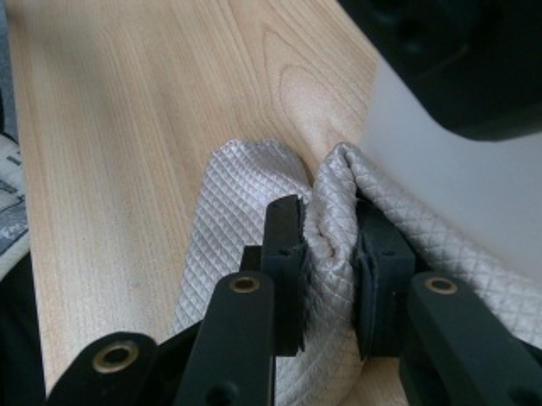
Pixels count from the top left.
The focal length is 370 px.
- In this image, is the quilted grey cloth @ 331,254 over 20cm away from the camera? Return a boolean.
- false
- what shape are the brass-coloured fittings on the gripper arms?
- They're round rings with a dark hole in the middle.
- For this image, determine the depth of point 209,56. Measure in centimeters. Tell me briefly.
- Around 18.2cm.
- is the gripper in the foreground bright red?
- No, it's black.
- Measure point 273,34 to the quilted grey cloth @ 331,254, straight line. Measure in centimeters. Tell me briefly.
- Best guess: 14.0cm.
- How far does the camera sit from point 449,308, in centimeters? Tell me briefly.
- Roughly 6.0cm.
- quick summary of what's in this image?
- A black two-fingered gripper is pinching a fold of pale, diamond-quilted cloth on a light wood-grain surface.
